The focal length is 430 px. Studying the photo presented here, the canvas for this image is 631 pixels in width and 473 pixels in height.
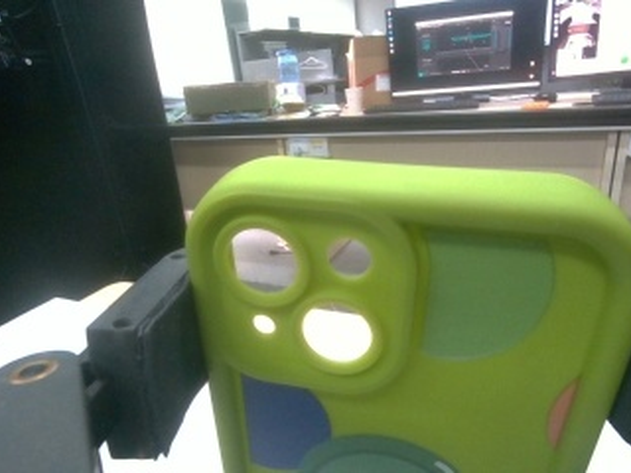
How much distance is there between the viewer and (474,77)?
5.846ft

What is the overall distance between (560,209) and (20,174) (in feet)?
5.278

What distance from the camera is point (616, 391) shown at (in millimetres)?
73

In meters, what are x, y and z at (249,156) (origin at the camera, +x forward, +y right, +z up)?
(1.881, -0.282, 0.347)

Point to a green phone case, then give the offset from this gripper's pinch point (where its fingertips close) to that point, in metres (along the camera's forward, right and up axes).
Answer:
(419,326), offset (-0.036, 0.002, -0.007)

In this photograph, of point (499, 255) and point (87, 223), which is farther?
point (87, 223)

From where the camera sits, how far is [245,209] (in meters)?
0.076

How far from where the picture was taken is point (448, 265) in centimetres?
7.1

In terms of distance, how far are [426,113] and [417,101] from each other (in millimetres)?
864

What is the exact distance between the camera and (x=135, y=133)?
1.430m

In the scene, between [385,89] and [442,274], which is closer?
[442,274]

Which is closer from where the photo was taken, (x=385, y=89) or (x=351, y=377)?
(x=351, y=377)

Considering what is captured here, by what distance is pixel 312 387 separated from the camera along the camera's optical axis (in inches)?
3.28

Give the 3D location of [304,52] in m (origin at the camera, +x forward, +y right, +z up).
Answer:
(3.678, -0.086, 1.581)

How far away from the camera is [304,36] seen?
364.2cm

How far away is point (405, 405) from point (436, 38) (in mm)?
1956

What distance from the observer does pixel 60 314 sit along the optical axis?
587 millimetres

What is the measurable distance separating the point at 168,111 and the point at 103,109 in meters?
0.544
